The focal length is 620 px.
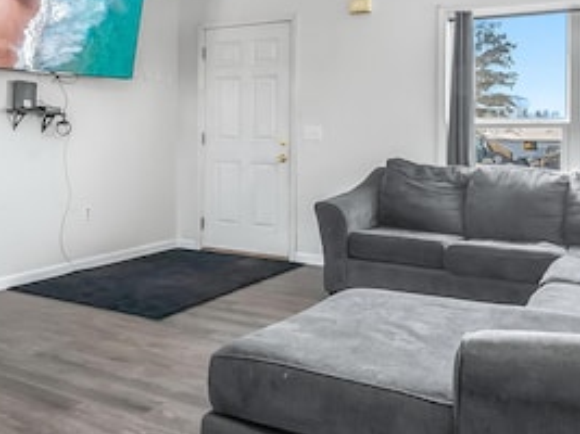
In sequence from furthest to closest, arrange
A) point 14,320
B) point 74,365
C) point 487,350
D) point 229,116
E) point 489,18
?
point 229,116 > point 489,18 > point 14,320 > point 74,365 > point 487,350

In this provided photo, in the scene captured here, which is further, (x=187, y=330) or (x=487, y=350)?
(x=187, y=330)

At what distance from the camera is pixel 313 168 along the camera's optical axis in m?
5.29

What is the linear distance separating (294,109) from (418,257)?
6.53ft

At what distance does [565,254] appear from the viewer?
137 inches

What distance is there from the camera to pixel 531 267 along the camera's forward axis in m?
3.51

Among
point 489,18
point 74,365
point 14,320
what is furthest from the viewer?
point 489,18

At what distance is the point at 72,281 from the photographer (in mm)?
4690

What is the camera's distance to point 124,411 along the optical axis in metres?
2.61

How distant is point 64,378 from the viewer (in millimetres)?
2941

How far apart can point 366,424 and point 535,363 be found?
1.49 feet

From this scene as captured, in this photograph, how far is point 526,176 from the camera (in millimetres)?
4076

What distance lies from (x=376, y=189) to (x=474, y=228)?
0.79m

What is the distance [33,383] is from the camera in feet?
9.51

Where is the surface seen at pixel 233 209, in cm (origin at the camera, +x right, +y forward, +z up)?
(-52, 577, 9)

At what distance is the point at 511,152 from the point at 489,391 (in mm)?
3616

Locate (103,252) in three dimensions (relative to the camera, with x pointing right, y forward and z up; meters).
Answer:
(-1.57, 5.32, -0.28)

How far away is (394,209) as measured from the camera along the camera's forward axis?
4.41 metres

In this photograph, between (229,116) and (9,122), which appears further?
(229,116)

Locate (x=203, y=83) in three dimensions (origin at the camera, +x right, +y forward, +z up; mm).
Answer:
(-821, 5789, 1282)

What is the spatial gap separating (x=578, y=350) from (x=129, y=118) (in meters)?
4.72

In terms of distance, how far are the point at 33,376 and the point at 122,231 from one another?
2623 millimetres

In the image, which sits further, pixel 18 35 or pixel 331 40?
pixel 331 40
